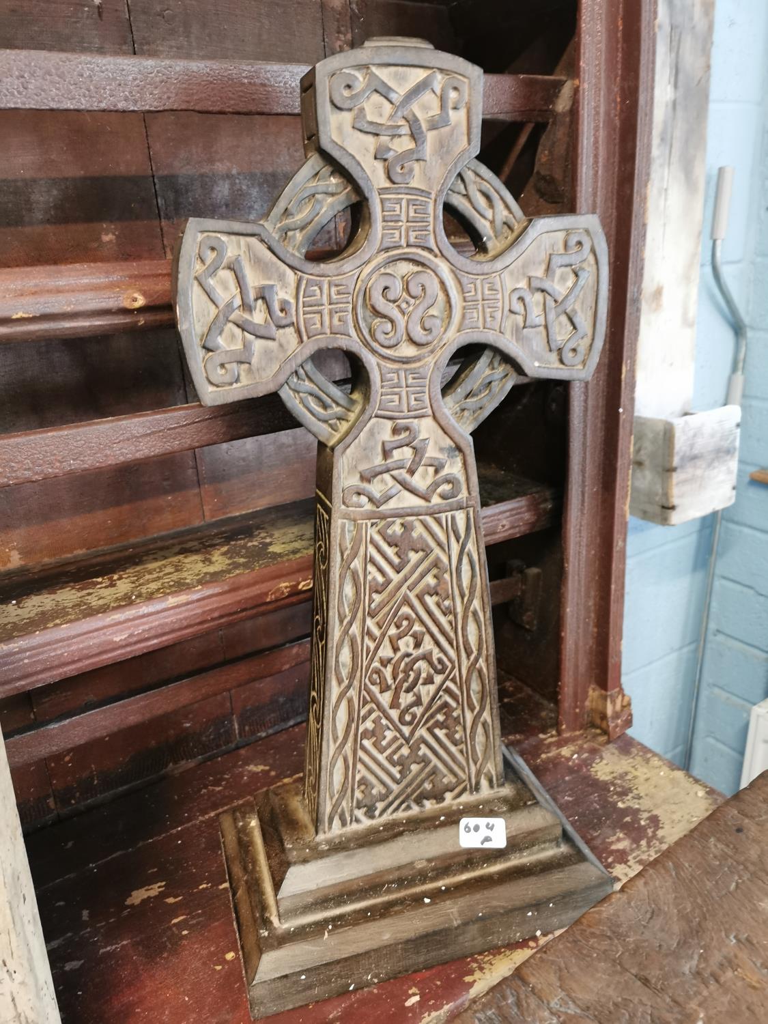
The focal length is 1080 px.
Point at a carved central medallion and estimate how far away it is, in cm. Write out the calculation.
Position in the image: (405, 307)
Opposite edges: (385, 358), (424, 256)
Size in pixels = sqrt((424 - 385)**2 + (358 - 256)**2) = 109 px
Physical size ~ 7.9 cm
Depth = focal length * physical size / size in pixels = 1080 * 7.9 / 109 = 78.3 cm
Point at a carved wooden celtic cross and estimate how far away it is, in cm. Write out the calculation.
Position in the image: (392, 442)
Opposite edges: (364, 979), (407, 40)
Size in pixels = sqrt((407 - 364)**2 + (979 - 40)**2) = 940 px
Physical size ~ 70.7 cm
Depth = focal length * physical size / size in pixels = 1080 * 70.7 / 940 = 81.2 cm
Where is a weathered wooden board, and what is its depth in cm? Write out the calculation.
Position in the image: (684, 465)
Opposite edges: (638, 517), (738, 405)
Size in pixels = sqrt((738 - 638)**2 + (517 - 405)**2) = 150 px
Physical size ~ 16.4 cm
Depth = focal length * physical size / size in pixels = 1080 * 16.4 / 150 = 118.1 cm
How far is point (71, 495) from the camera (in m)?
1.017
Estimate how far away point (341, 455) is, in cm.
79.9
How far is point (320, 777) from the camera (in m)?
0.852
